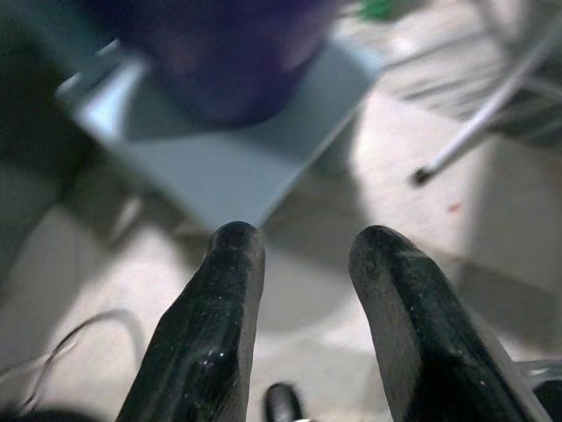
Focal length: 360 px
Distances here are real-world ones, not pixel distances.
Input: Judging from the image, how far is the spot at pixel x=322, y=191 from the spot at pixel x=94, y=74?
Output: 46.2cm
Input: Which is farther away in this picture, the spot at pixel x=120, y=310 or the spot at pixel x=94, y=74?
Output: The spot at pixel x=120, y=310
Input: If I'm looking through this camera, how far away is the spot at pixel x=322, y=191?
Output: 74.4cm
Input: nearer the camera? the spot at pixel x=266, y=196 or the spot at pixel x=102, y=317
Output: The spot at pixel x=266, y=196
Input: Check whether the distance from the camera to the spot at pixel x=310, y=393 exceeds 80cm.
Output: Nope
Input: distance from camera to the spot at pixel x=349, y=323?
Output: 64.4cm
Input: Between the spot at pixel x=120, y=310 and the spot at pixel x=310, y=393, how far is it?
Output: 36.7cm
